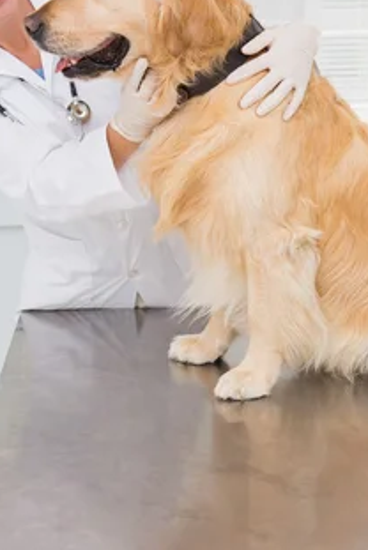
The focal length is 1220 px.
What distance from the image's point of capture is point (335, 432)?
1460mm

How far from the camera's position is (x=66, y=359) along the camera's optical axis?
176 centimetres

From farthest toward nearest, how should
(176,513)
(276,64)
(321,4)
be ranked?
(321,4), (276,64), (176,513)

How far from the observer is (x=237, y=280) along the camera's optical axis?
1614 mm

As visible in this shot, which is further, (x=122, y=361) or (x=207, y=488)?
(x=122, y=361)

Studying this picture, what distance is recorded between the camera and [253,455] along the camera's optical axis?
1.41m

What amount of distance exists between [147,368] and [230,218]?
0.29m

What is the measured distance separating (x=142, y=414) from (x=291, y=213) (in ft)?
1.04

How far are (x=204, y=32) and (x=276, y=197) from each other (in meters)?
0.23

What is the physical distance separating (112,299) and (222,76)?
0.70 meters

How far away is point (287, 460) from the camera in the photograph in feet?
4.57

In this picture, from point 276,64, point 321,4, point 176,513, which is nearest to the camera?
point 176,513

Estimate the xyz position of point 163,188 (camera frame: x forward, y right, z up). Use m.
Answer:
(1.56, -0.03, 0.11)

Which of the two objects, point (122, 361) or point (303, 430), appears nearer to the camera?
point (303, 430)

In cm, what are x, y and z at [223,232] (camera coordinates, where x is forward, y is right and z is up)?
(155, 5, 5)

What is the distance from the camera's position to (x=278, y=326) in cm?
156

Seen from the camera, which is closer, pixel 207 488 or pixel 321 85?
pixel 207 488

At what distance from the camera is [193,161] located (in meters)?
1.53

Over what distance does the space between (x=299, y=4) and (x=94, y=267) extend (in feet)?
7.71

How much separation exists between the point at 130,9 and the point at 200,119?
165 mm

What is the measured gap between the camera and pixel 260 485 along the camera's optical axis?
1333 millimetres

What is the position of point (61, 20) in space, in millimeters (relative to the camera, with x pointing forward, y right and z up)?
(1499, -152, 315)

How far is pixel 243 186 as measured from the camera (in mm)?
1523
